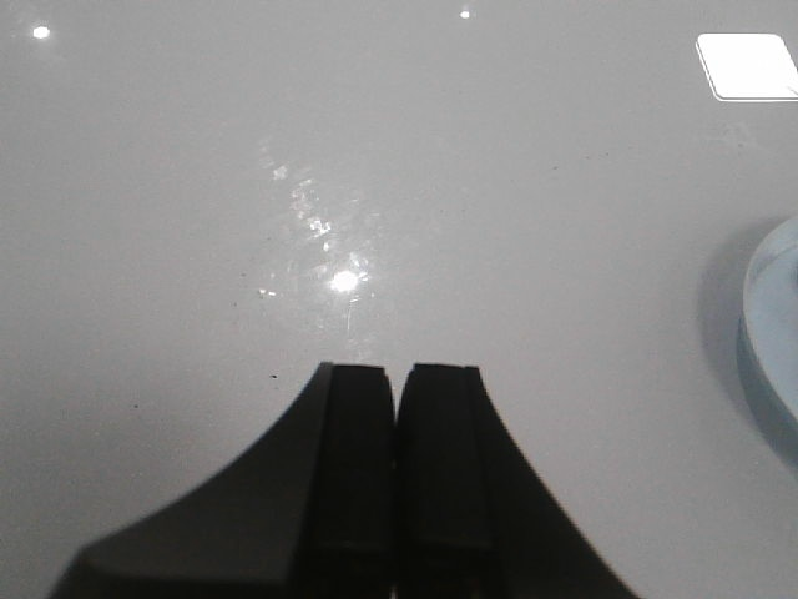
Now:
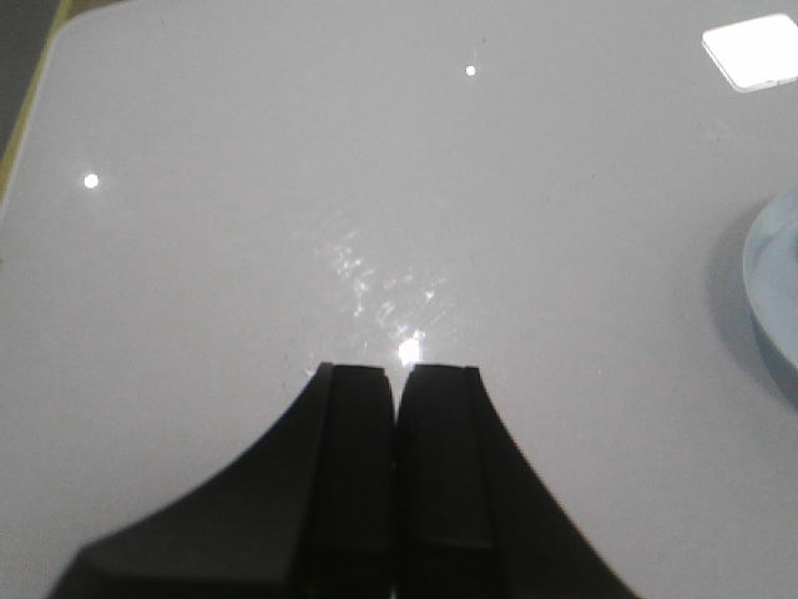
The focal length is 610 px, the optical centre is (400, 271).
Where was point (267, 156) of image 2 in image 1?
[256, 47]
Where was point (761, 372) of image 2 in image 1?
[737, 392]
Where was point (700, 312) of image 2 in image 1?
[688, 319]
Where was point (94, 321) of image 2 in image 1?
[24, 189]
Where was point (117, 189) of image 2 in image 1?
[76, 43]
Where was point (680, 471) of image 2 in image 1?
[639, 477]
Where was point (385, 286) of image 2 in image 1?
[366, 222]
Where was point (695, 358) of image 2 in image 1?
[674, 365]
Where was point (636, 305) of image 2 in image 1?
[626, 298]
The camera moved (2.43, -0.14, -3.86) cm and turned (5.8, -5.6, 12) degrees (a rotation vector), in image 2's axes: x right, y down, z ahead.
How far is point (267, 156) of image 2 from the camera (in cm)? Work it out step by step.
Same point in image 1: (256, 47)
Lens distortion: small
Corrected for the turn = (256, 47) rotated by (-5.8, 5.6, -12) degrees = (286, 145)
Shift in x = 286 - 267 = 19 px
Pixels from centre = 286 - 400 = -114 px
Depth = (focal length × move right - pixels from centre × move ahead) / shift = (610 × 2.43 - (-114) × (-3.86)) / 19 = (1482.3 - 440.04) / 19 = 1042.26 / 19 = 54.9 cm
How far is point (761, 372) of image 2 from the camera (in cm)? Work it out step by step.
Same point in image 1: (737, 392)
Lens distortion: small
Corrected for the turn = (737, 392) rotated by (-5.8, 5.6, -12) degrees = (854, 381)
Shift in x = 854 - 761 = 93 px
Pixels from centre = 854 - 400 = 454 px
Depth = (focal length × move right - pixels from centre × move ahead) / shift = (610 × 2.43 - 454 × (-3.86)) / 93 = (1482.3 - (-1752.44)) / 93 = 3234.74 / 93 = 34.8 cm
